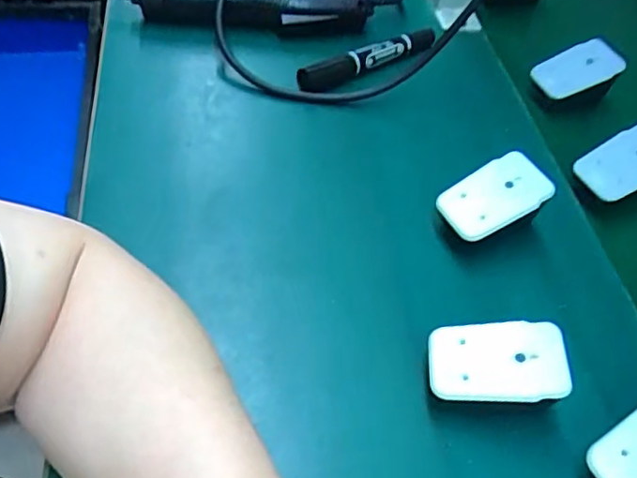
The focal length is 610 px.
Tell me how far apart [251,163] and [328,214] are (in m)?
0.07

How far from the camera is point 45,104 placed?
95.4 centimetres

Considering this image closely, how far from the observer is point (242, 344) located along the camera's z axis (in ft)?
1.14

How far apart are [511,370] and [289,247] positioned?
0.16 meters

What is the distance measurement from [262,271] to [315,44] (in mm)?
244

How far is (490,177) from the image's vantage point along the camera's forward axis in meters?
0.40

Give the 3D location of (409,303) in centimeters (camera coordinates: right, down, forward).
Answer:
(5.7, 4.0, 38.6)

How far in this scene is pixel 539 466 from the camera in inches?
12.50

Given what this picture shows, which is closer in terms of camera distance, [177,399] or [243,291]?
[177,399]

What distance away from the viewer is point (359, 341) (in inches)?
14.38

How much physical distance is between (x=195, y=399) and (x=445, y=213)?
216 millimetres

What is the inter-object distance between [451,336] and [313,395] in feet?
0.27

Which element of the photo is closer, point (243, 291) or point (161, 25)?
point (243, 291)

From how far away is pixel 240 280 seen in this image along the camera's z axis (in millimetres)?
377

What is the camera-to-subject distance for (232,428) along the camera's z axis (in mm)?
244

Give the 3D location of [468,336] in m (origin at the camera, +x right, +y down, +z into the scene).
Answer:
(0.081, 0.052, 0.332)

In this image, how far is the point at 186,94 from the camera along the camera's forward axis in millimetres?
470

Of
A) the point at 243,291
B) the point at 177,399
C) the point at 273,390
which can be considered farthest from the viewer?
the point at 243,291

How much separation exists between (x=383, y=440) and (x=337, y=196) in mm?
171

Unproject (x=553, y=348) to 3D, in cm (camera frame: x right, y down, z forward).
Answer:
(12.2, 5.7, 31.9)

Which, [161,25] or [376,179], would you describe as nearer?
[376,179]

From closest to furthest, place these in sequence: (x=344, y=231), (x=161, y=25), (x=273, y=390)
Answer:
1. (x=273, y=390)
2. (x=344, y=231)
3. (x=161, y=25)

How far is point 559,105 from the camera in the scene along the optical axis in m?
0.50
